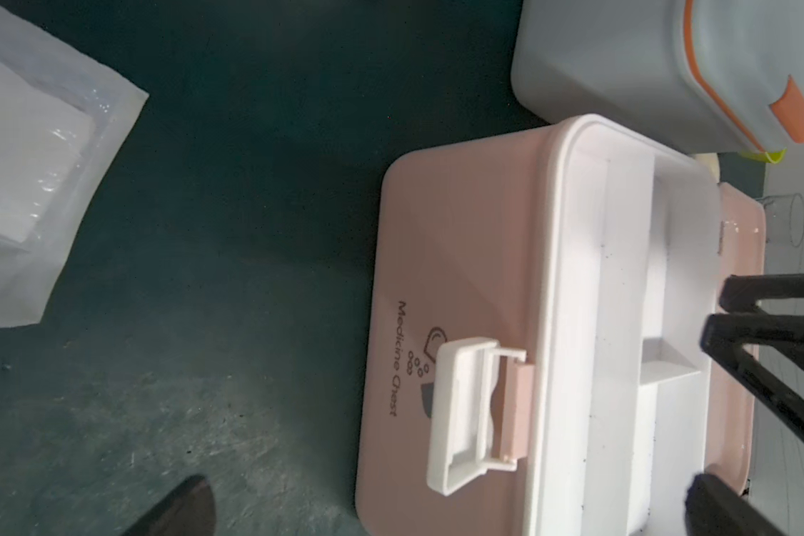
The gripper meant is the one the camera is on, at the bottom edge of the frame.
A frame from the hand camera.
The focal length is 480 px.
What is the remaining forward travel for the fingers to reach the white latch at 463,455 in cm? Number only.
5.6
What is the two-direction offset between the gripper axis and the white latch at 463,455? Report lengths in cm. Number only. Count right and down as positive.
(0.5, 5.1)
